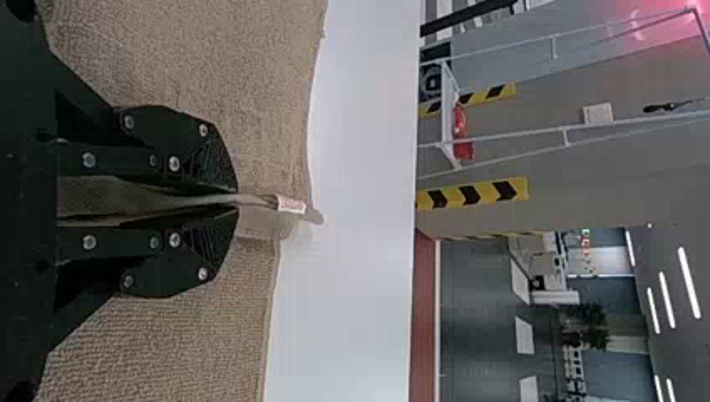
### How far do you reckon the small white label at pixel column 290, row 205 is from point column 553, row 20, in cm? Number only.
253.9

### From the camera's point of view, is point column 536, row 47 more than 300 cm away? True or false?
false

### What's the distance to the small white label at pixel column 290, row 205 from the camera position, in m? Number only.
0.230

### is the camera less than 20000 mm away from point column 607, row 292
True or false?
true

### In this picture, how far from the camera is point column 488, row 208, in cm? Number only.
214.7

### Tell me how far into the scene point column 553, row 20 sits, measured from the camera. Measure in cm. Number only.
218.0

